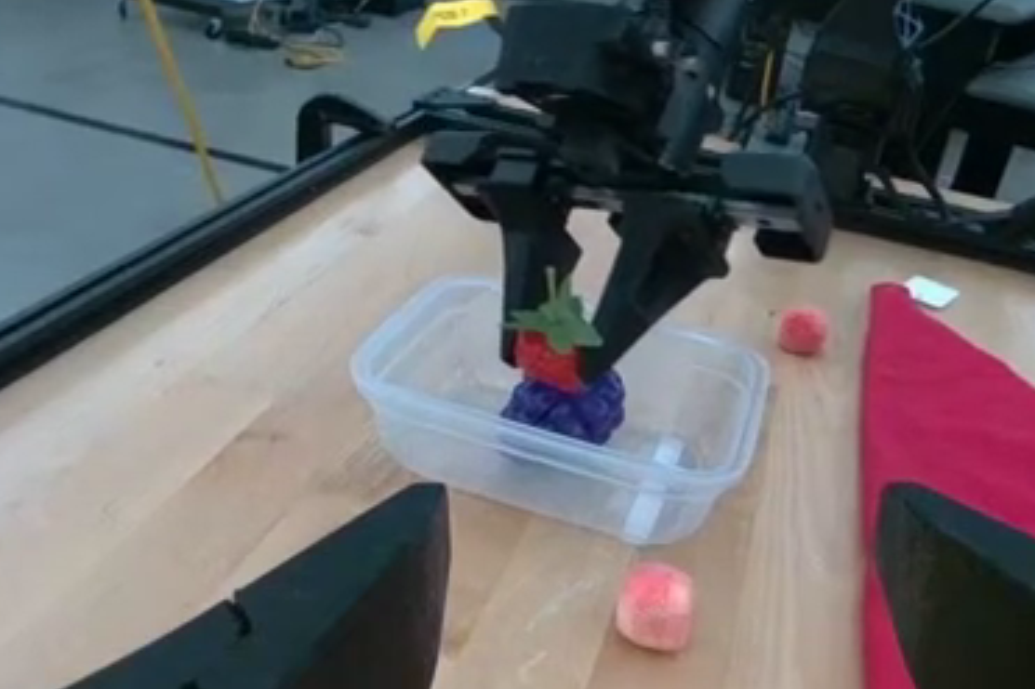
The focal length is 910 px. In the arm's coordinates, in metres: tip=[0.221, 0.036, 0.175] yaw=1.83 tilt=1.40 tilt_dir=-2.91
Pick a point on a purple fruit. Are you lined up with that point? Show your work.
Purple fruit: pixel (595, 417)
Going straight down, the gripper lands: below the picture
Gap right in the picture ≈ 0.013 m
Gap up in the picture ≈ 0.255 m
Picture right, in the arm's axes = (cos(yaw), sin(yaw)) = (cos(1.83), sin(1.83)) = (-0.256, 0.967)
Picture up, in the arm's axes = (-sin(yaw), cos(yaw)) = (-0.967, -0.256)
Move = gap right × picture right + gap up × picture up = 0.013 × (-0.256, 0.967) + 0.255 × (-0.967, -0.256) = (-0.250, -0.053) m
Goal = tip + move = (0.221, 0.036) + (-0.250, -0.053) = (-0.029, -0.017) m
Distance to move = √((-0.250)² + (-0.053)²) = 0.256 m
Lined up (within 0.02 m)? 0.256 ≥ 0.02, so no
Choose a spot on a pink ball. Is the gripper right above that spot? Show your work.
Pink ball: pixel (656, 587)
Going straight down, the gripper lands: below the picture
Gap right in the picture ≈ 0.036 m
Gap up in the picture ≈ 0.160 m
Picture right, in the arm's axes = (cos(yaw), sin(yaw)) = (cos(1.83), sin(1.83)) = (-0.256, 0.967)
Picture up, in the arm's axes = (-sin(yaw), cos(yaw)) = (-0.967, -0.256)
Move = gap right × picture right + gap up × picture up = 0.036 × (-0.256, 0.967) + 0.160 × (-0.967, -0.256) = (-0.164, -0.006) m
Goal = tip + move = (0.221, 0.036) + (-0.164, -0.006) = (0.057, 0.030) m
Distance to move = √((-0.164)² + (-0.006)²) = 0.164 m
Lined up (within 0.02 m)? 0.164 ≥ 0.02, so no
